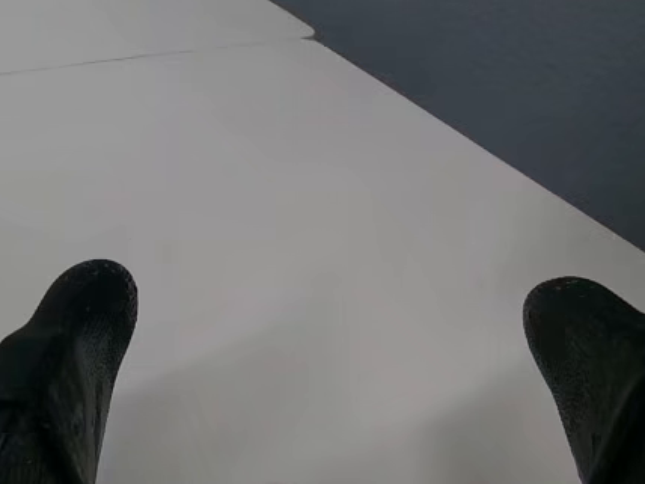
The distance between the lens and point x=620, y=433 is 7.5cm.
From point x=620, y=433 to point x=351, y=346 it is 10.1cm.
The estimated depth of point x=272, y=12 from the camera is 46.1cm.
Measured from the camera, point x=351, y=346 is 17.2cm away.
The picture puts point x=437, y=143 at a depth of 30.6cm.
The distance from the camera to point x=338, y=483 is 13.5cm.
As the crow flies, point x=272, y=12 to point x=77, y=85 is 20.8cm.
